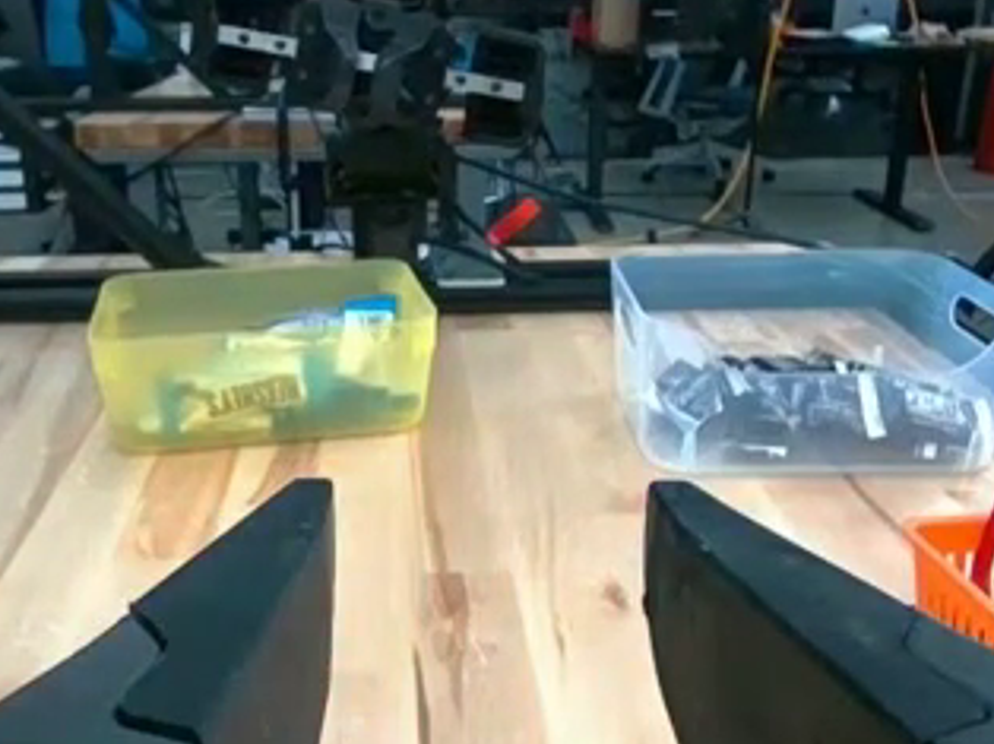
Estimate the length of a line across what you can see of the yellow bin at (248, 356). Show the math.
Real size: about 18.0 cm
Edges: (94, 365), (432, 345)
Size in the image = sqrt((432 - 94)^2 + (365 - 345)^2) = 339 px
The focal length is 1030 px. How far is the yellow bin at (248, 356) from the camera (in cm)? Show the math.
Depth = focal length * real size / size in the image = 1030 * 18.0 / 339 = 54.7 cm
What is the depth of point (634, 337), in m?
0.562
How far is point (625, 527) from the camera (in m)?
0.472
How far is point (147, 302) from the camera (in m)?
0.653
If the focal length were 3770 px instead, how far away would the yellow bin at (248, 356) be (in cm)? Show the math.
Depth = focal length * real size / size in the image = 3770 * 18.0 / 339 = 200.2 cm
